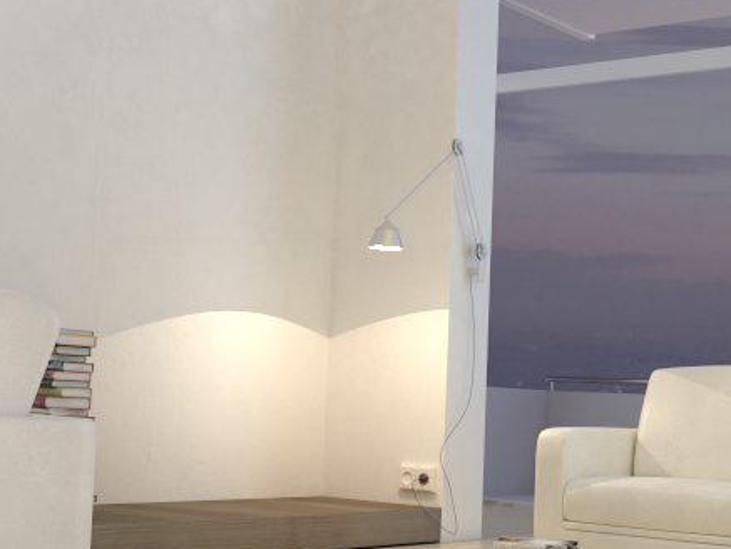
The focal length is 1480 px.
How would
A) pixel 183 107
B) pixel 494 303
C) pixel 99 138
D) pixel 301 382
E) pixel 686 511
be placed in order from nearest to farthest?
pixel 686 511 < pixel 99 138 < pixel 183 107 < pixel 301 382 < pixel 494 303

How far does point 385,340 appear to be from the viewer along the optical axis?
23.6 feet

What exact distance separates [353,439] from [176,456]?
3.51 ft

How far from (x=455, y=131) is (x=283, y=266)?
1.05 metres

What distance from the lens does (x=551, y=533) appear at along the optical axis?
5.92 meters

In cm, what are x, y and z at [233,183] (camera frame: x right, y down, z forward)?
(-61, -42, 685)

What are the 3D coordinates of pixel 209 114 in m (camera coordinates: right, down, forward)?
(-0.71, -0.73, 6.73)

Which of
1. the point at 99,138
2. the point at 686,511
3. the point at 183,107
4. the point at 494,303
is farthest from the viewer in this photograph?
the point at 494,303

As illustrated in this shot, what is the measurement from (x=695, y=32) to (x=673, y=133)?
1167 mm

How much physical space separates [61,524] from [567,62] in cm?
1127

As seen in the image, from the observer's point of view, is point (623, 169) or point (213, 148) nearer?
point (213, 148)

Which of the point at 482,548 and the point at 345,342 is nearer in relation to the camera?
the point at 482,548

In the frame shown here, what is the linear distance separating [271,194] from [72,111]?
4.25 feet

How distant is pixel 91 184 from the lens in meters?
6.14

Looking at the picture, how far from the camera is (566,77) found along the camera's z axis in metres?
9.71

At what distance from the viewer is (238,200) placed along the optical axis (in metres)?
6.88

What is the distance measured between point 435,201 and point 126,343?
1703 millimetres

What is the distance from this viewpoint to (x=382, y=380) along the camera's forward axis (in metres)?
7.18

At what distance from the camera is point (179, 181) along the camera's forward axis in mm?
6564

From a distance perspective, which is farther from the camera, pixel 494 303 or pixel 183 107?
pixel 494 303

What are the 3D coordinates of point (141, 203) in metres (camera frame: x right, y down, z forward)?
(-0.97, -0.31, 6.37)

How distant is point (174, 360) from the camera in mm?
6521

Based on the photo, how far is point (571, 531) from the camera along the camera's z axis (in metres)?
5.88
